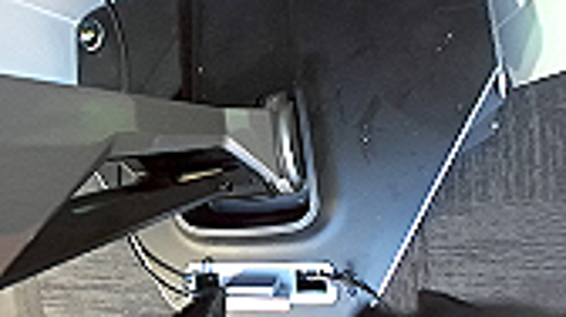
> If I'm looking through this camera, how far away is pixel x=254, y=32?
46.8cm
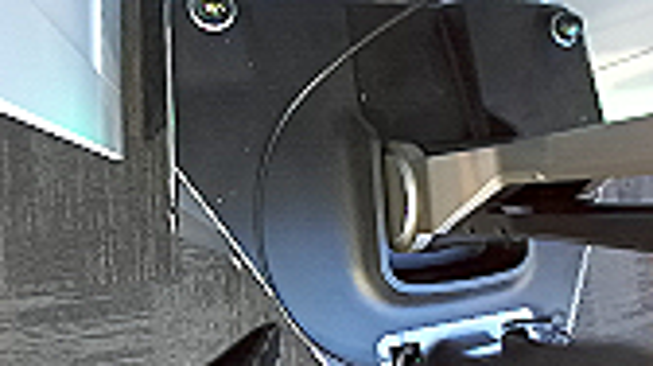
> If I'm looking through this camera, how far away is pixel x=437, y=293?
43.2cm
